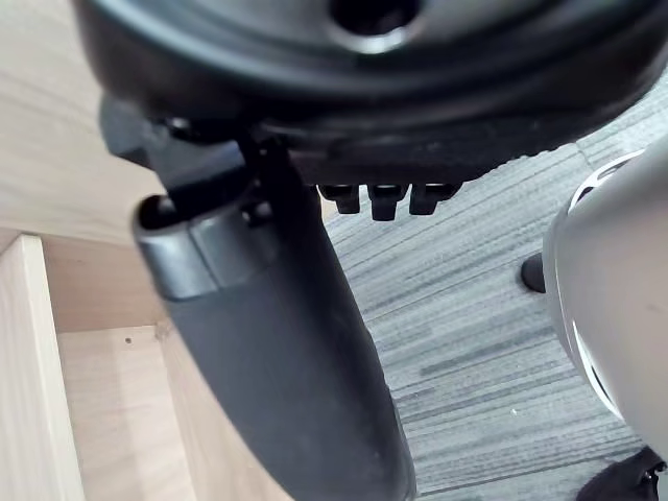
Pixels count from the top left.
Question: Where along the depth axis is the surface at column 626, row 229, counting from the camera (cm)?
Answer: I'd estimate 17 cm.

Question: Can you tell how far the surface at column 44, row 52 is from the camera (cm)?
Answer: Roughly 21 cm from the viewpoint.

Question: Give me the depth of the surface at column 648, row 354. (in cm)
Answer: 16 cm from the camera.

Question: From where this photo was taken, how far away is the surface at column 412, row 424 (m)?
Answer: The camera is 0.60 m from the surface at column 412, row 424.

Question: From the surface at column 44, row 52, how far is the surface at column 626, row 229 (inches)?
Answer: Straight line: 15 in.

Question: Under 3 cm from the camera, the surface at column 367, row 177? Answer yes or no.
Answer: no

